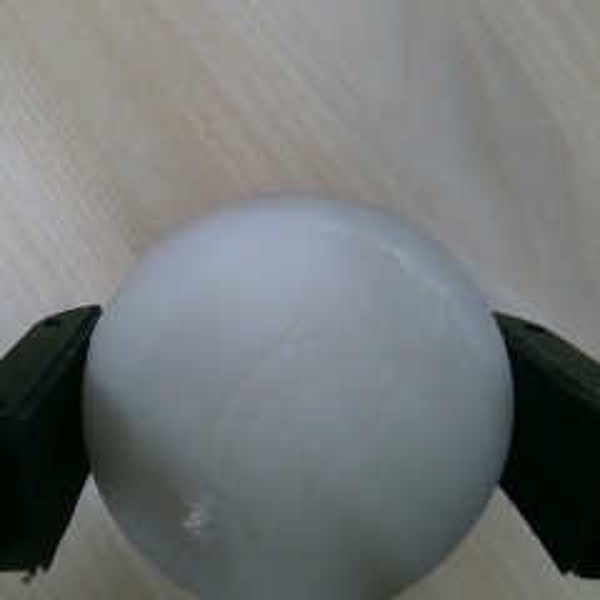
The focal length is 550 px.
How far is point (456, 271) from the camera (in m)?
0.075
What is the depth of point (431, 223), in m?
0.144
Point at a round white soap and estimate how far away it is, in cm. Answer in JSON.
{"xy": [298, 388], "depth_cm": 7.1}
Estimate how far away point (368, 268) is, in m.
0.072
